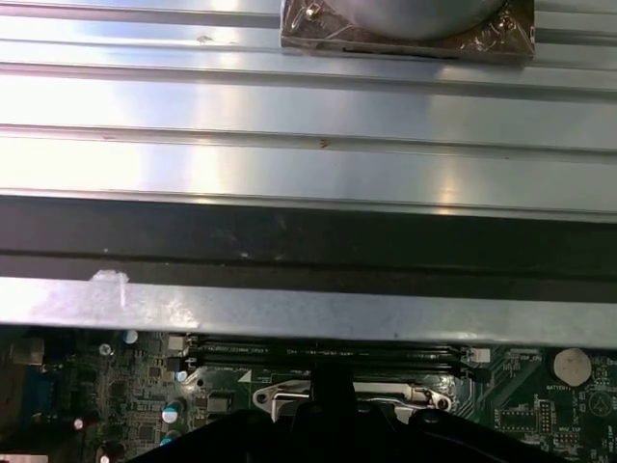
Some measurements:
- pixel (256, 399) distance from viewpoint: 196 millimetres
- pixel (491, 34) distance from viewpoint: 236 millimetres
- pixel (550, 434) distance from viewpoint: 198 millimetres
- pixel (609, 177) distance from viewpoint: 234 millimetres
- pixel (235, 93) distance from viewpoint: 238 millimetres
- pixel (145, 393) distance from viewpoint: 196 millimetres
